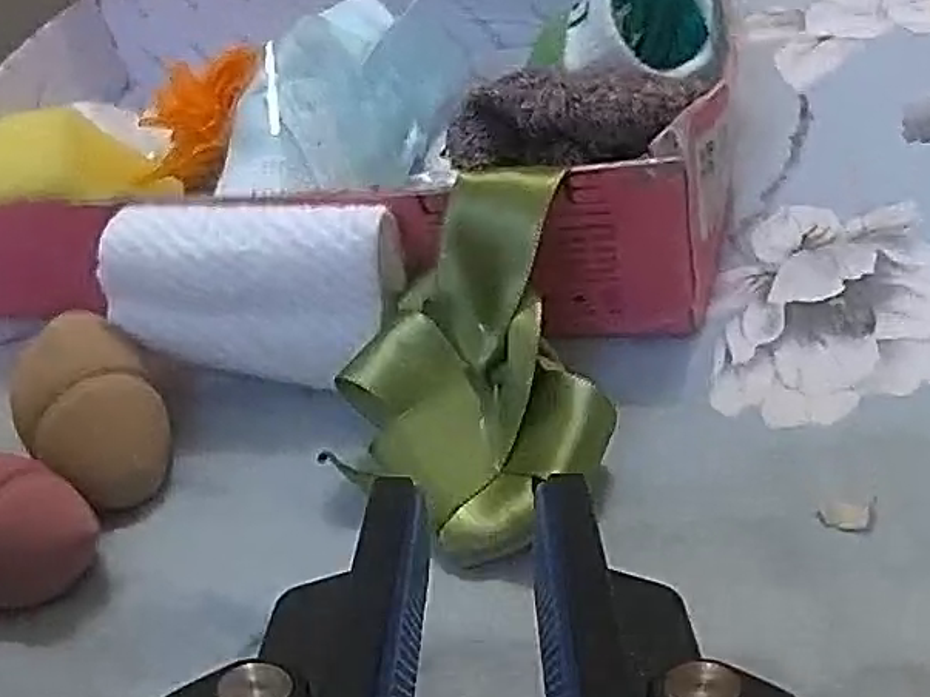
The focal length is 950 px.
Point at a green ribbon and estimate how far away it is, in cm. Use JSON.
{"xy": [485, 400], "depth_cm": 20.4}
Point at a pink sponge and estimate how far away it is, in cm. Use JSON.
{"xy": [13, 531], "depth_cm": 18.5}
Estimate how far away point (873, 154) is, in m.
0.271
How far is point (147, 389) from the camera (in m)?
0.226
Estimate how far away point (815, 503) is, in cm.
18.4
